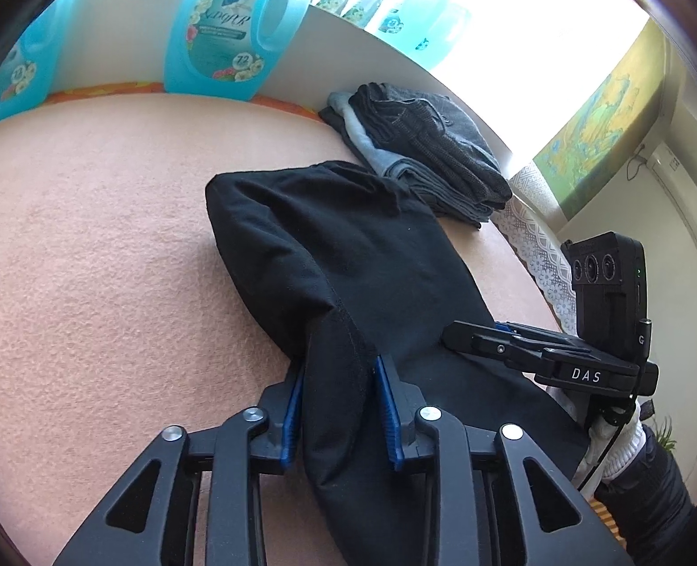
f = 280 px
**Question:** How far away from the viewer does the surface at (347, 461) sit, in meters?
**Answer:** 0.08 meters.

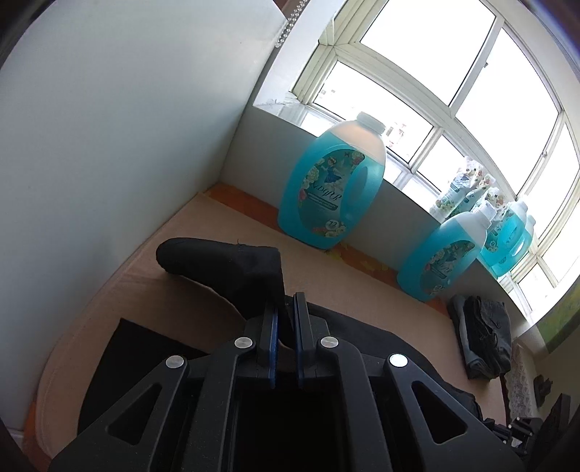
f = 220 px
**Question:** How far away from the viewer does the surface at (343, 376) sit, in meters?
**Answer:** 0.06 meters.

